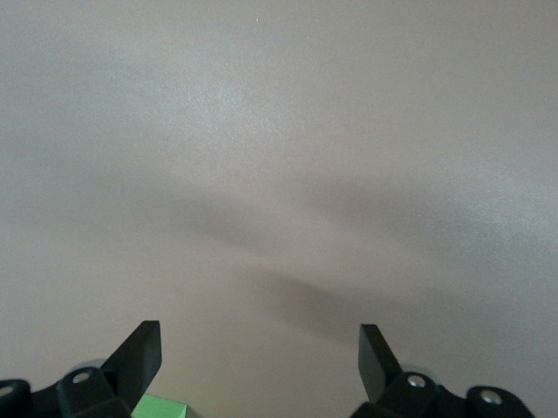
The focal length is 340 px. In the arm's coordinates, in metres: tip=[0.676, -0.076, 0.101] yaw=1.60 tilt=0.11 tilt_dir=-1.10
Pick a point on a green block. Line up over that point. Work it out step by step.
Green block: at (152, 402)
Where the gripper would land: (281, 273)
Gap right in the image ≈ -0.118 m
Gap up in the image ≈ -0.119 m
Image right, in the arm's axes = (cos(yaw), sin(yaw)) = (cos(1.60), sin(1.60)) = (-0.029, 1.000)
Image up, in the arm's axes = (-sin(yaw), cos(yaw)) = (-1.000, -0.029)
Move = gap right × image right + gap up × image up = -0.118 × (-0.029, 1.000) + (-0.119) × (-1.000, -0.029) = (0.122, -0.115) m
Goal = tip + move = (0.676, -0.076) + (0.122, -0.115) = (0.798, -0.191) m
Length of the move = √(0.122² + (-0.115)²) = 0.168 m
Lined up already (within 0.02 m)? 0.168 ≥ 0.02, so no
